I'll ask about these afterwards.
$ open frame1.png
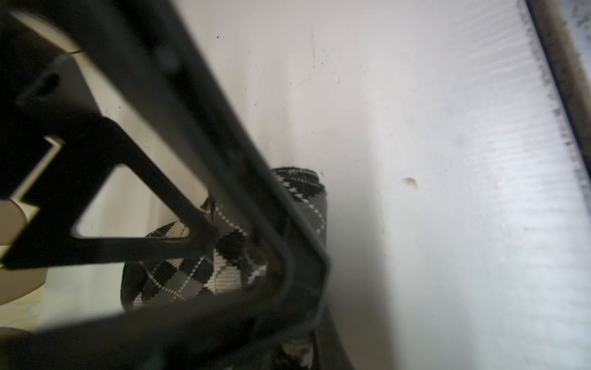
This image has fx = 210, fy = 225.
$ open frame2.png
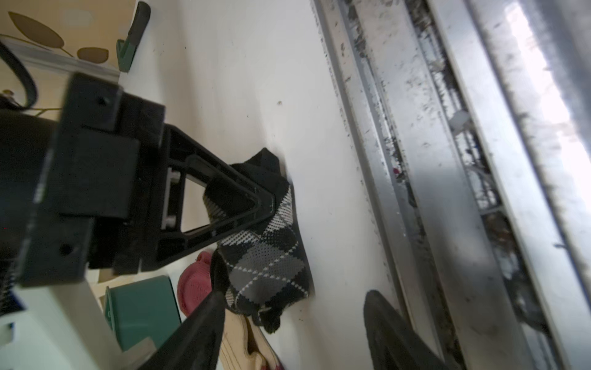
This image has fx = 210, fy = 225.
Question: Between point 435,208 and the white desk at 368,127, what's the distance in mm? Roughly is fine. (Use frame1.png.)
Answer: 47 mm

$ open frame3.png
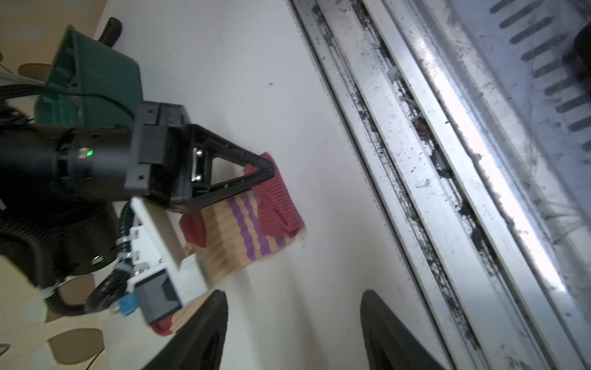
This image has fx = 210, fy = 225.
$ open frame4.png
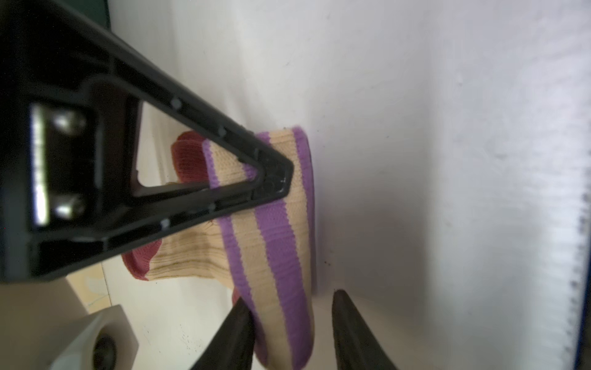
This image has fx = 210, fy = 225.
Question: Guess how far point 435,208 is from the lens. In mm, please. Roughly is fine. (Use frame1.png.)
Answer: 86 mm

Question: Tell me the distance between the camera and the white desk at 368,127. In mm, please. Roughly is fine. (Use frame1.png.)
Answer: 106 mm

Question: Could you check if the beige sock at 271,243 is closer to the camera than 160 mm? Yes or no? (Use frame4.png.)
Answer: Yes

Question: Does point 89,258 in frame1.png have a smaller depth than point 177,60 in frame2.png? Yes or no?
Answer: Yes

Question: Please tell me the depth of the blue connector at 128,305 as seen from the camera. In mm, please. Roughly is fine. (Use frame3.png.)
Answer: 156 mm

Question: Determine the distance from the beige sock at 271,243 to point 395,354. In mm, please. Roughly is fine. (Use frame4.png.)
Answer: 75 mm

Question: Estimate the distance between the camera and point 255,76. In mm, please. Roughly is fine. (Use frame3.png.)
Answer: 229 mm

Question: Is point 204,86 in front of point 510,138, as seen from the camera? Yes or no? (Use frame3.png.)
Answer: No

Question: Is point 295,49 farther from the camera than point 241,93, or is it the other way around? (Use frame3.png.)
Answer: Point 241,93

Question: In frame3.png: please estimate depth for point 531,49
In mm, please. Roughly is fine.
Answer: 117 mm

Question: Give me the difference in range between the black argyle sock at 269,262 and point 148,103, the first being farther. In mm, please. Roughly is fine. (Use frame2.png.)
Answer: 48 mm

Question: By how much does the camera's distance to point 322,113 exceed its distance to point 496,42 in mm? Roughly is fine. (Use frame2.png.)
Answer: 59 mm

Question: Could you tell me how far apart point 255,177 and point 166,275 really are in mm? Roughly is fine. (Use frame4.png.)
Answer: 143 mm

